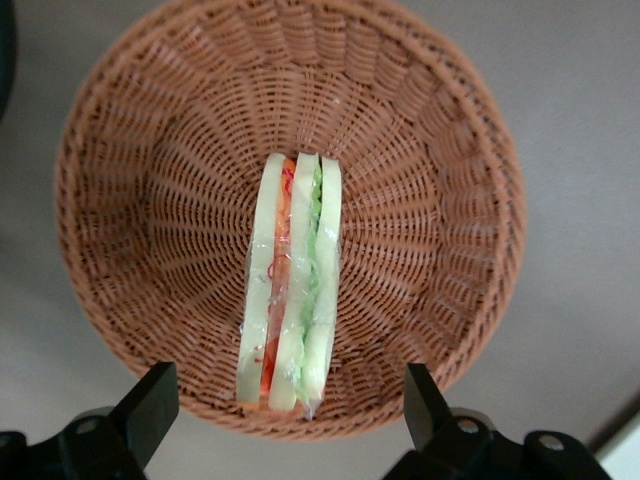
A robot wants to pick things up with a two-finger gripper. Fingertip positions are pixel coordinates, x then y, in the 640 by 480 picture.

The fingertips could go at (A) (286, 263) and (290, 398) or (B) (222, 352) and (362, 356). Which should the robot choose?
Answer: B

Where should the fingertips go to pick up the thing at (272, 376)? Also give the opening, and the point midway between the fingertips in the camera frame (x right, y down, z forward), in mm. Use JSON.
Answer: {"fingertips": [[222, 317], [359, 339]], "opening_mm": 75, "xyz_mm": [-18, 45, 209]}

